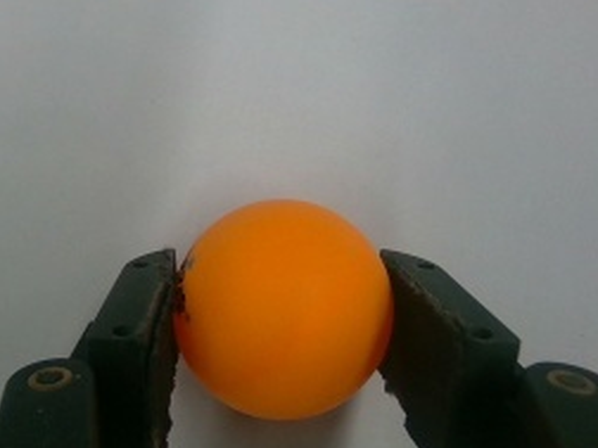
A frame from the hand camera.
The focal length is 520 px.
1. Exceeds 0.79 inches in width: the small smooth orange ball at (283, 318)?
Options: Yes | No
Yes
